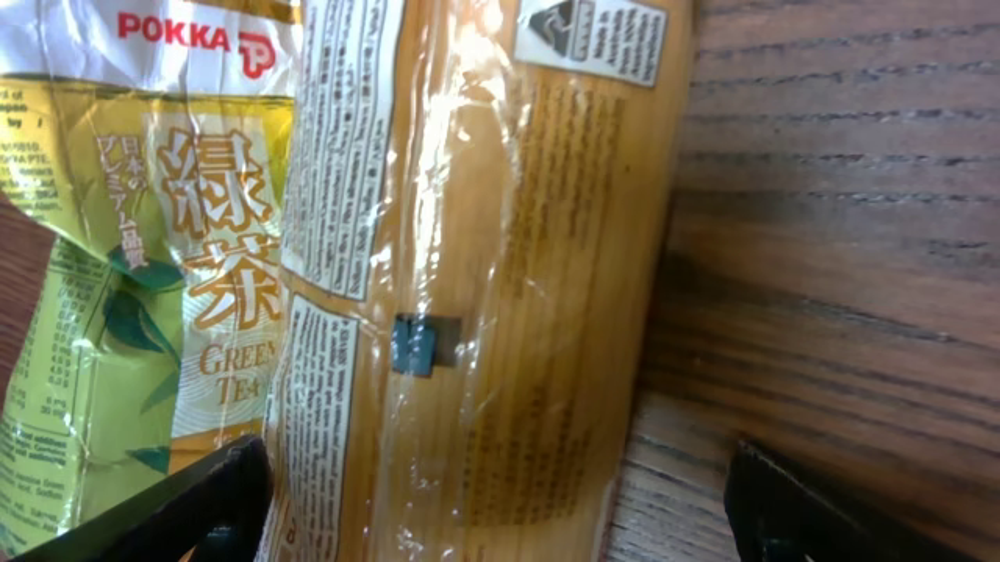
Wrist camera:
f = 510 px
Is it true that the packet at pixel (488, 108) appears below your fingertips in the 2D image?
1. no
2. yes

1

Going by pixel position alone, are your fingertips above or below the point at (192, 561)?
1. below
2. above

2

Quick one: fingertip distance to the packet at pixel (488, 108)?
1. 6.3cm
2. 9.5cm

1

